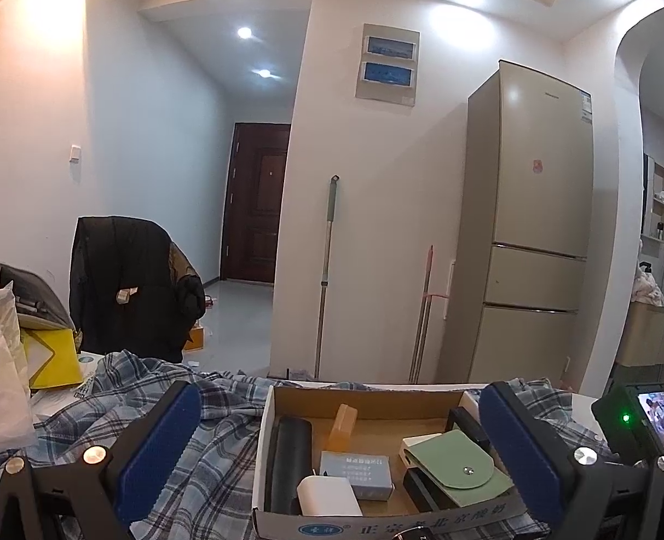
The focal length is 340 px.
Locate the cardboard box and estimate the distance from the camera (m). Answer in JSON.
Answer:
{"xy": [341, 530], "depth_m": 0.187}

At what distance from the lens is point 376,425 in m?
0.361

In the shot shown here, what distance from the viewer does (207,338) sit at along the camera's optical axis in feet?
8.043

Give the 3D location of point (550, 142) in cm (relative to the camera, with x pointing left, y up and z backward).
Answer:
(-93.9, 56.6, -116.1)

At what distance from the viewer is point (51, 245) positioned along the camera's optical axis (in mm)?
1382

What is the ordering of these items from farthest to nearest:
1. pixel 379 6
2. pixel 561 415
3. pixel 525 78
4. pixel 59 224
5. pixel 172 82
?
pixel 172 82 > pixel 379 6 > pixel 59 224 > pixel 525 78 > pixel 561 415

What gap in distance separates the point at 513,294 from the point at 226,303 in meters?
2.879

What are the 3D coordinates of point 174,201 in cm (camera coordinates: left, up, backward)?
(150.6, 67.0, -294.0)

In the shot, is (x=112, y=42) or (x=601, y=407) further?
(x=112, y=42)

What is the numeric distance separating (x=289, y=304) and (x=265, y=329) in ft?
3.730

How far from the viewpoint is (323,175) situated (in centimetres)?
171.3

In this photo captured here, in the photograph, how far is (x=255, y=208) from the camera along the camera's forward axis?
4.378m

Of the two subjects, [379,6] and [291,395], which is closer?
[291,395]

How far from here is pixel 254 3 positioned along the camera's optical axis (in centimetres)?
174.0

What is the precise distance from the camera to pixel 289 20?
200.0cm

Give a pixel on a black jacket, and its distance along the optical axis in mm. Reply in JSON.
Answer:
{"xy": [127, 277], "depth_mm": 1259}

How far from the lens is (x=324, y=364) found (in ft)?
5.994

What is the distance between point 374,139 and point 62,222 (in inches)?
71.77

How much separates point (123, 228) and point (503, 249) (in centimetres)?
160.8
